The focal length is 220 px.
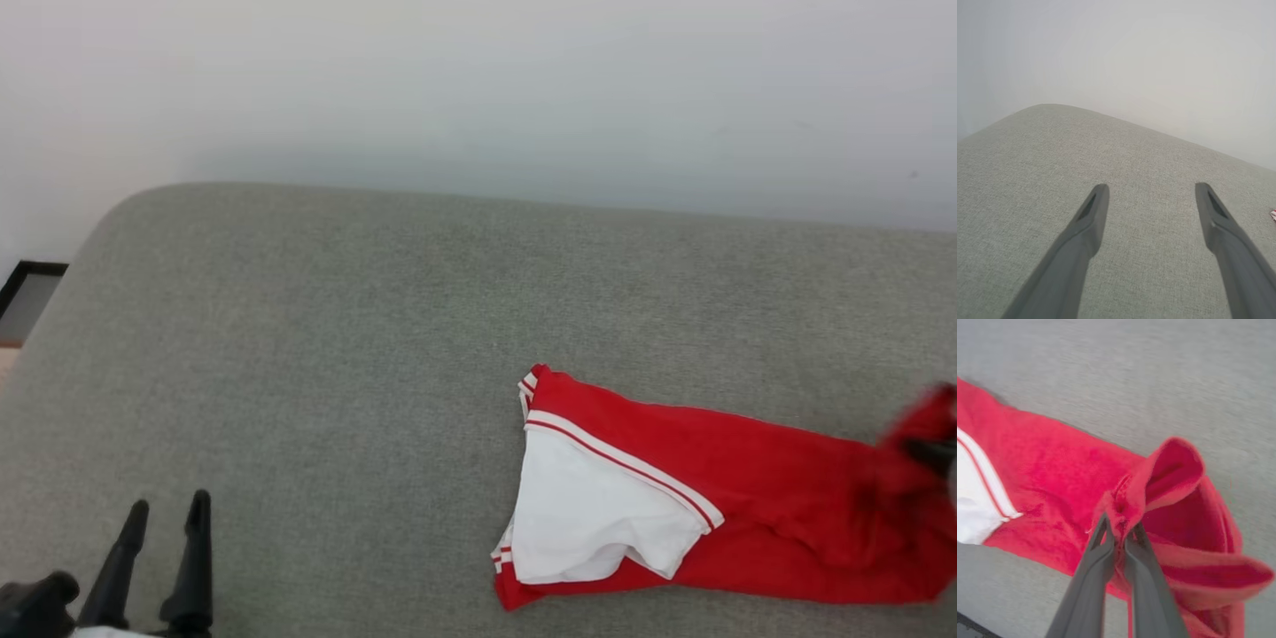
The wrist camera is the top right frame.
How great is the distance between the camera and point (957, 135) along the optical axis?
78.5 cm

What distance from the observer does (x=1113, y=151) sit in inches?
13.30

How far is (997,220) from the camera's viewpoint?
0.736ft

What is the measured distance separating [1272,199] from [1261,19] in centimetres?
39.2

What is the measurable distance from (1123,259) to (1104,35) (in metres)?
0.516

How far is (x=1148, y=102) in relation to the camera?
0.587 metres

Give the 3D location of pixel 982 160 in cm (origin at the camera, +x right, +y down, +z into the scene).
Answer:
(-16.1, 0.1, 29.0)

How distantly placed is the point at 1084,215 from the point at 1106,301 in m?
0.129

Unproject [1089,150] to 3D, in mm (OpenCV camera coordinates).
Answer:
(-39, -14, 334)

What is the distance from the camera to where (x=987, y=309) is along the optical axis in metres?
0.173

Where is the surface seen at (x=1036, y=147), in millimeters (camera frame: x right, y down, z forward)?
(-112, -18, 330)

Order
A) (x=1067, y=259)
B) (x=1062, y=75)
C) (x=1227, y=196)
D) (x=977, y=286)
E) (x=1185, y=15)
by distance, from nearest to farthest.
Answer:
(x=1067, y=259) → (x=977, y=286) → (x=1227, y=196) → (x=1185, y=15) → (x=1062, y=75)

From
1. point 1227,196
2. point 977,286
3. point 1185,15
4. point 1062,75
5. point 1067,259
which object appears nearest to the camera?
point 1067,259

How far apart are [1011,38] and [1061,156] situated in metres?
0.465

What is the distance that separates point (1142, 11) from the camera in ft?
1.539

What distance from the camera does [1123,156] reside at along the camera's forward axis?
1.081 ft

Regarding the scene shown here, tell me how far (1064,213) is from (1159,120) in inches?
17.22

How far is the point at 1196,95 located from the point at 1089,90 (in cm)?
29.3

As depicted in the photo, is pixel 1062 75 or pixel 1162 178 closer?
pixel 1162 178

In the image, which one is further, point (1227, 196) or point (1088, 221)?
point (1227, 196)

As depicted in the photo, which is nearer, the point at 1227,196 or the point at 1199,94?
the point at 1227,196

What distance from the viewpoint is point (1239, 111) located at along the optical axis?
0.527m

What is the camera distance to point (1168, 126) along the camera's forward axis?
603 mm
